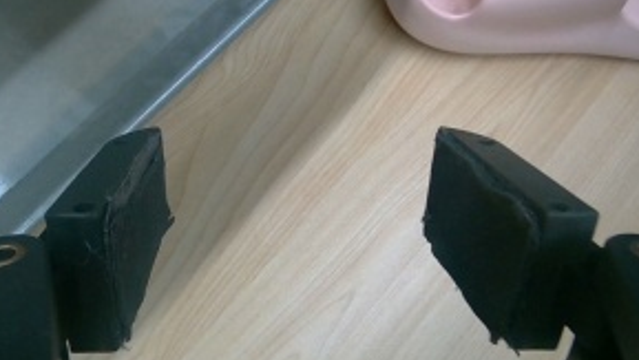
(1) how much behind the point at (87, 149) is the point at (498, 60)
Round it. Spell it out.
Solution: Seven centimetres
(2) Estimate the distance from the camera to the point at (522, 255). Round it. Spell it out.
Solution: Eight centimetres
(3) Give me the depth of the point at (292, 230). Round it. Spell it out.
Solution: Twenty-nine centimetres
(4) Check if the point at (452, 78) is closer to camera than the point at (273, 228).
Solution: Nope
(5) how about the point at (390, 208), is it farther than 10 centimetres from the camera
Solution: Yep
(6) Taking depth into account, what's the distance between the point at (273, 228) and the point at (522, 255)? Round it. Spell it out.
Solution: Twenty-two centimetres
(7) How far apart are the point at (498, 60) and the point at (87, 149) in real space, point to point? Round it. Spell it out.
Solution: Twenty-eight centimetres
